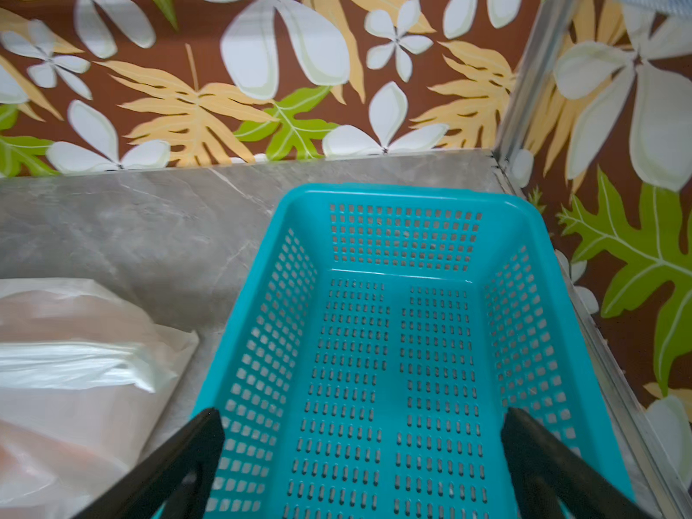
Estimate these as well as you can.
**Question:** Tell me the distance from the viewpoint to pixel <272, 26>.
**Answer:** I'd estimate 40.9 cm.

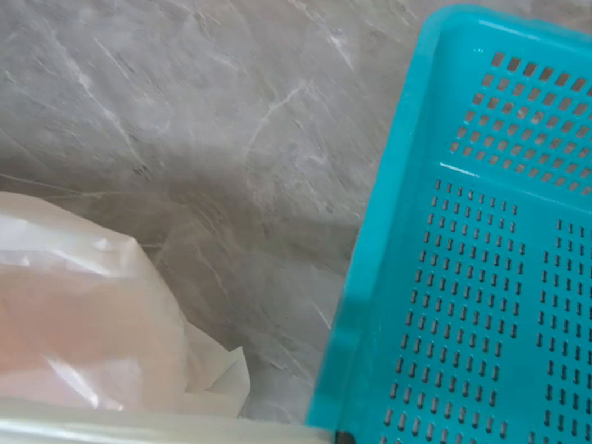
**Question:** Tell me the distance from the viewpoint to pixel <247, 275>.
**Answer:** I'd estimate 26.9 cm.

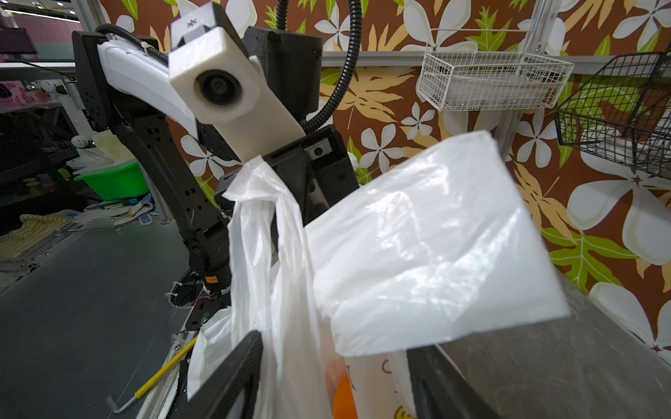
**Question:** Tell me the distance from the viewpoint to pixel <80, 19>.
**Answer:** I'd estimate 48.9 cm.

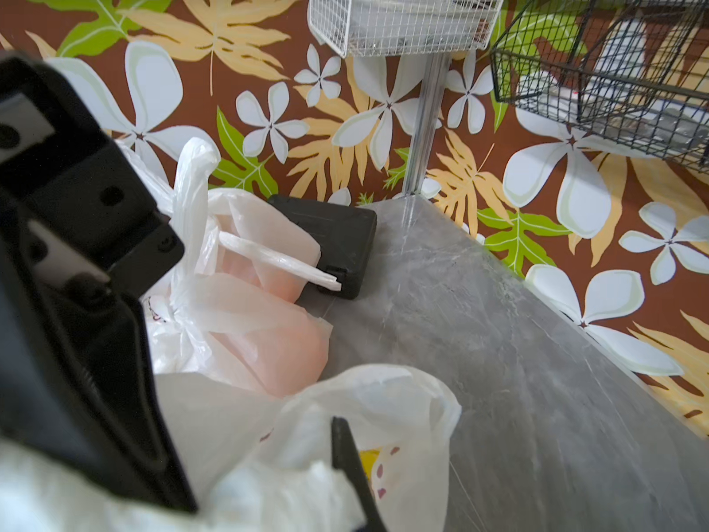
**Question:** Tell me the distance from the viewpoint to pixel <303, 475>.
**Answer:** I'd estimate 6.9 cm.

